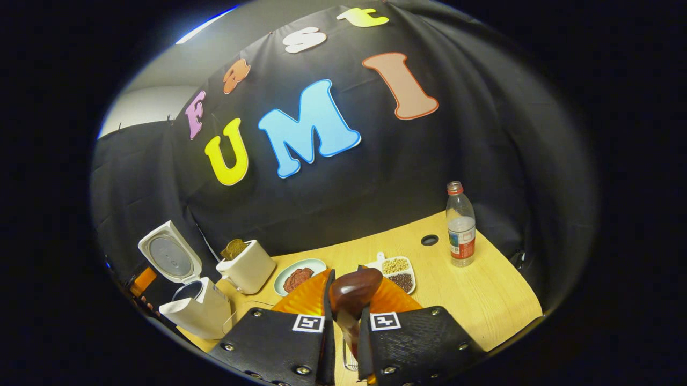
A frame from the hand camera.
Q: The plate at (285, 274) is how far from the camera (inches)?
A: 22.0 inches
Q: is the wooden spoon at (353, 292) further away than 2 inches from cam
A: yes
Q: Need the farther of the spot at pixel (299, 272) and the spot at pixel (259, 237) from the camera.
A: the spot at pixel (259, 237)
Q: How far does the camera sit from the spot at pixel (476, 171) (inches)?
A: 18.1 inches
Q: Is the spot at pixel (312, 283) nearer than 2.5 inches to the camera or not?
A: no
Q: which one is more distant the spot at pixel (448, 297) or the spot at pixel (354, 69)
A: the spot at pixel (354, 69)
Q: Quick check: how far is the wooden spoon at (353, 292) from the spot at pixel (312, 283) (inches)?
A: 1.6 inches
